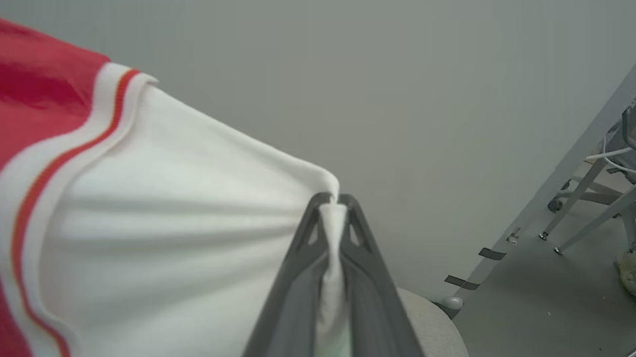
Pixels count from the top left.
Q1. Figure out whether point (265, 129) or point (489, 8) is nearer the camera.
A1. point (489, 8)

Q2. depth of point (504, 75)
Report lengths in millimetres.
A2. 447 mm

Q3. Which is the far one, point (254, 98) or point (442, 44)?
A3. point (254, 98)

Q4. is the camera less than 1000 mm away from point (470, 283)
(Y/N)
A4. Y

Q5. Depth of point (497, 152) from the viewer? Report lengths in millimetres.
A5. 511 mm

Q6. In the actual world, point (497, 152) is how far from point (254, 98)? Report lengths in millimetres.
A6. 403 mm

